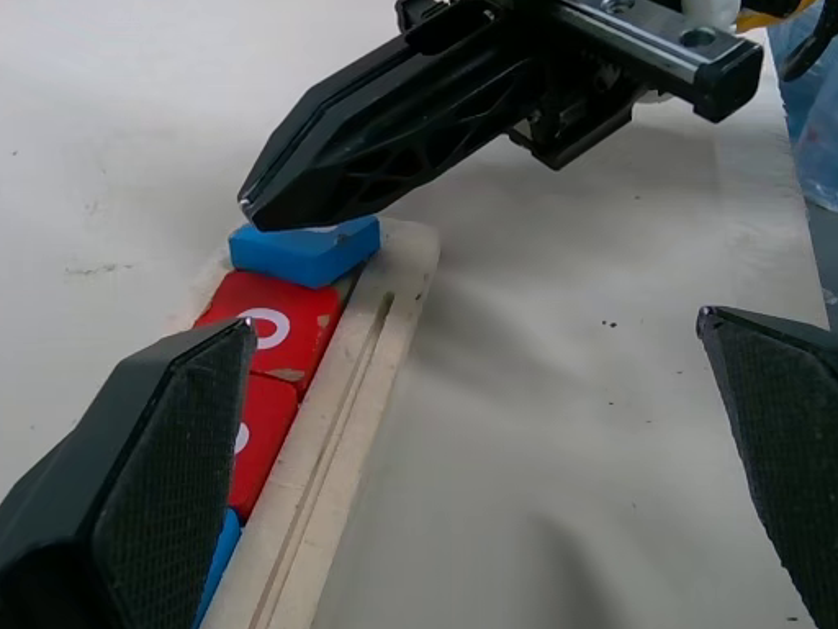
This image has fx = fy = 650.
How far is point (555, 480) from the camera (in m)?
0.147
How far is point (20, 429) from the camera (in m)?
0.149
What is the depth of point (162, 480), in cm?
6.8
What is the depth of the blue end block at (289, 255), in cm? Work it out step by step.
Physical span ~ 4.0 cm
Edges: (231, 260), (378, 248)
Span in the image = sqrt((378 - 231)**2 + (260 - 248)**2) = 147 px
Depth = focal length * physical span / span in the image = 650 * 4.0 / 147 = 17.7 cm
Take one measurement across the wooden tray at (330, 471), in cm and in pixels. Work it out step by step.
Physical span ~ 1.8 cm
Edges: (282, 450), (359, 485)
Span in the image = sqrt((359 - 282)**2 + (485 - 450)**2) = 85 px
